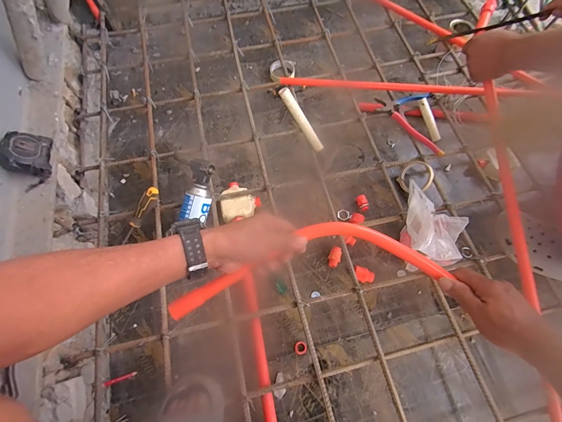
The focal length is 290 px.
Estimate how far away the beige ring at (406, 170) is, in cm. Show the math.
Edge pixels: (396, 178), (433, 178)
Actual span: about 10.3 cm
Apparent span = 433 - 396 = 37 px
Distance from the camera = focal length * actual span / apparent span = 290 * 10.3 / 37 = 80.7 cm
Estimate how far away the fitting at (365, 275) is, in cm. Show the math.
Edge pixels: (355, 274), (374, 274)
Actual span: about 4.8 cm
Apparent span = 374 - 355 = 19 px
Distance from the camera = focal length * actual span / apparent span = 290 * 4.8 / 19 = 73.3 cm
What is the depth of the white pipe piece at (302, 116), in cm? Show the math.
Edge pixels: (281, 88), (320, 151)
Actual span: about 19.3 cm
Apparent span = sqrt((320 - 281)^2 + (151 - 88)^2) = 74 px
Distance from the camera = focal length * actual span / apparent span = 290 * 19.3 / 74 = 75.6 cm
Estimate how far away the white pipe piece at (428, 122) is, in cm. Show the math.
Edge pixels: (421, 99), (437, 141)
Actual span: about 13.7 cm
Apparent span = sqrt((437 - 421)^2 + (141 - 99)^2) = 45 px
Distance from the camera = focal length * actual span / apparent span = 290 * 13.7 / 45 = 88.3 cm
